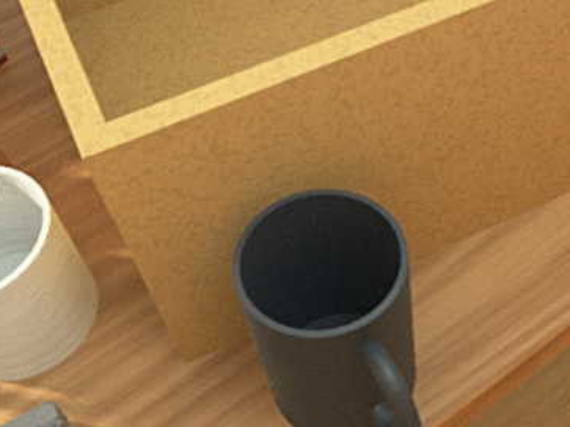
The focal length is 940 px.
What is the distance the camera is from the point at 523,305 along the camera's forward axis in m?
0.49

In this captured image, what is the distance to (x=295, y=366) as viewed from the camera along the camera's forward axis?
0.40 meters

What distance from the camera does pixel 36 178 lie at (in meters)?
0.59

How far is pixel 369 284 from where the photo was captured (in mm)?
468

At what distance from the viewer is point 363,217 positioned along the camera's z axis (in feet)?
1.38

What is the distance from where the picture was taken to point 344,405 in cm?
42.6

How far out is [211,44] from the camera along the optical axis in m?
0.64

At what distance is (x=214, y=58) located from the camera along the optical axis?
2.065 ft
